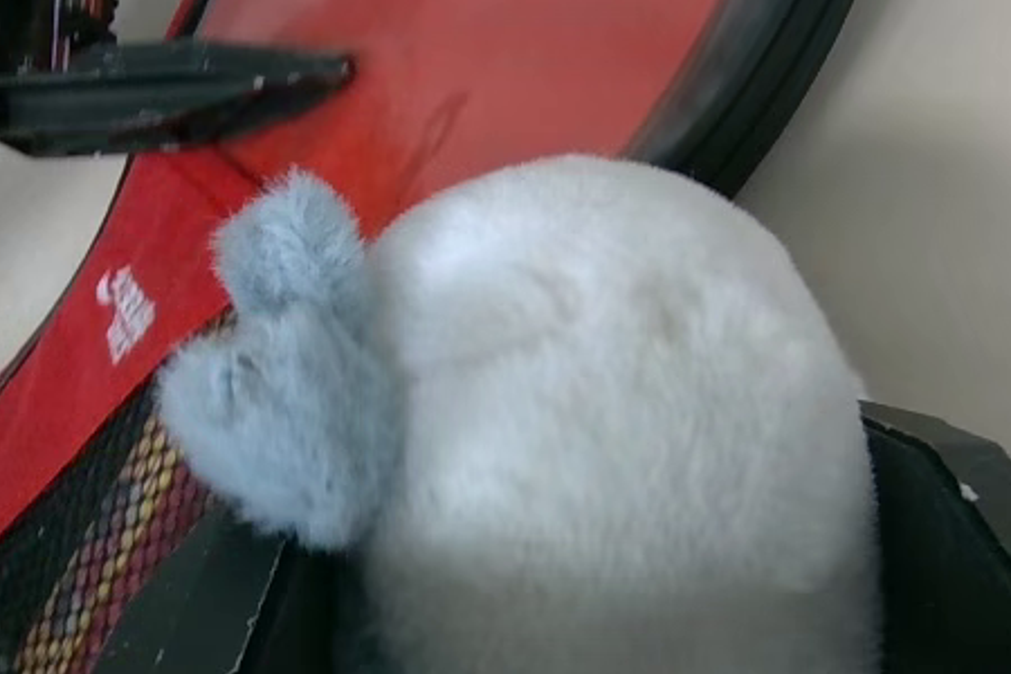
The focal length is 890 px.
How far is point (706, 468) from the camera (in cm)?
7.3
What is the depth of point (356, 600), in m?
0.07
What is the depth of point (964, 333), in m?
0.12
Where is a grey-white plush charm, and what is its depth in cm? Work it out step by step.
Pixel: (560, 410)
Edges: (261, 529), (871, 488)
Size in pixels = sqrt((871 - 261)^2 + (529 - 488)^2) = 611 px
Physical size: about 5.4 cm
Distance from the camera = focal length * physical size / size in pixels = 890 * 5.4 / 611 = 7.9 cm
